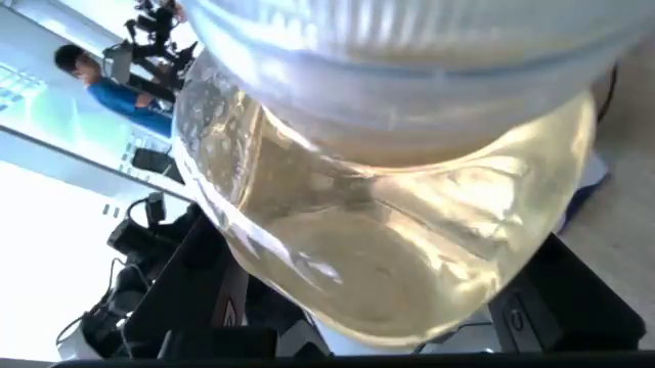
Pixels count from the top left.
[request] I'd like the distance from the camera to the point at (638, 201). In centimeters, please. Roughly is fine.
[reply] Approx. 37 cm
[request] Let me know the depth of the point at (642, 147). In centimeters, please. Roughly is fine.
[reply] Approx. 39 cm
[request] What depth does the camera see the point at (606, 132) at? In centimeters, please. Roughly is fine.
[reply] Approx. 43 cm
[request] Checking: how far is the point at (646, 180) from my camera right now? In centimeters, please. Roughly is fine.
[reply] Approx. 38 cm
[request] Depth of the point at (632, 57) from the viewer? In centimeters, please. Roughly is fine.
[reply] Approx. 45 cm
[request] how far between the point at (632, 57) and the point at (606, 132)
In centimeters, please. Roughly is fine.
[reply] Approx. 12 cm
